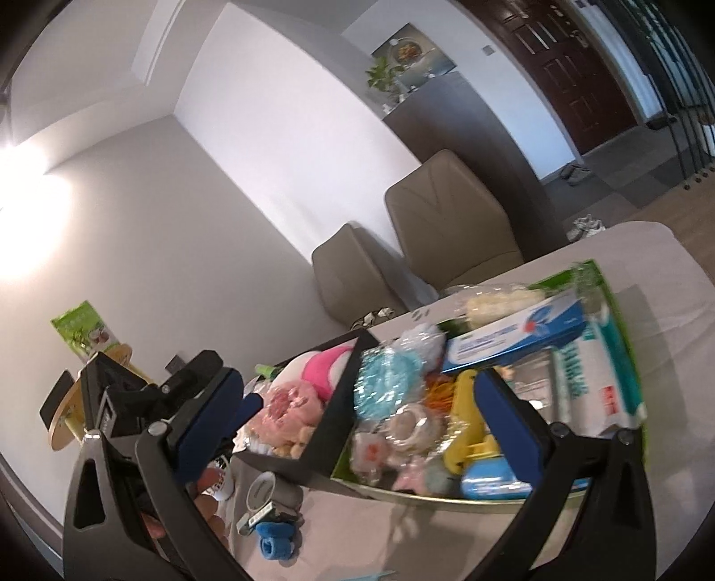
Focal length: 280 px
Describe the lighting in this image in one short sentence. A bright light at the left edge is overexposed, while the rest of the room is moderately lit.
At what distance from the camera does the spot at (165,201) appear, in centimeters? 108 cm
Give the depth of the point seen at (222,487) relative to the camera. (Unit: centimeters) 43 cm
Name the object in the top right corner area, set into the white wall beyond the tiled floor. A dark brown door
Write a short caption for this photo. Gripper over boxes of assorted items on a table
